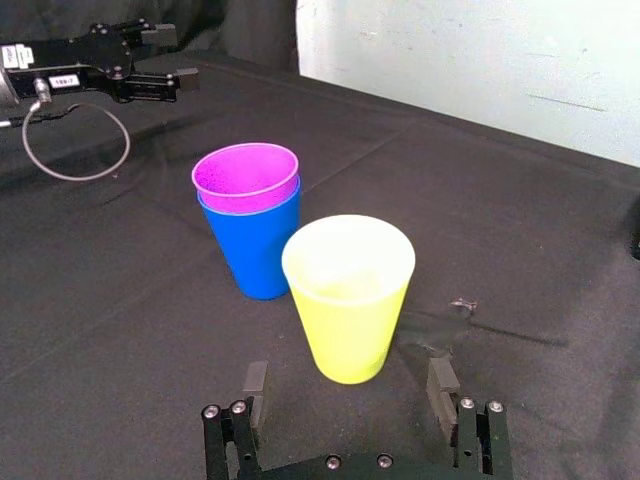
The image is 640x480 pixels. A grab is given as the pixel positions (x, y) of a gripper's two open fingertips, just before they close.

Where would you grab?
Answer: [[268, 295], [429, 295]]

